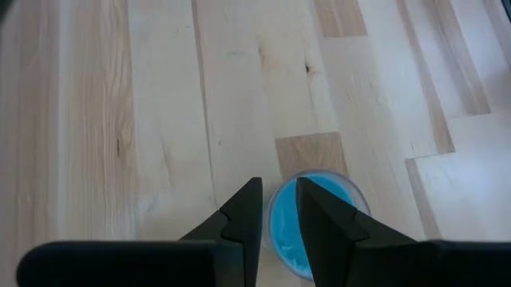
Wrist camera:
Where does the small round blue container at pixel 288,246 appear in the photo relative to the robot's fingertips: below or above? below
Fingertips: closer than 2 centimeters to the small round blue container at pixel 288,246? nope
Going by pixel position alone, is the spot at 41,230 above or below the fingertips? below
